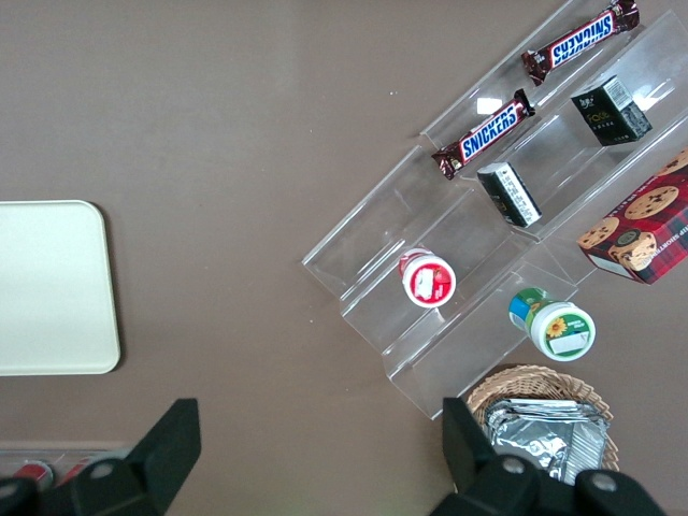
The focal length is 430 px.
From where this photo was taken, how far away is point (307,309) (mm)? About 625 mm.
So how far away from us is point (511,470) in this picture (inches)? About 3.8 in.
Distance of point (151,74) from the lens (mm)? About 574 mm.
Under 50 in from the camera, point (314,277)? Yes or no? Yes.
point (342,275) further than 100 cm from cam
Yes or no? No.
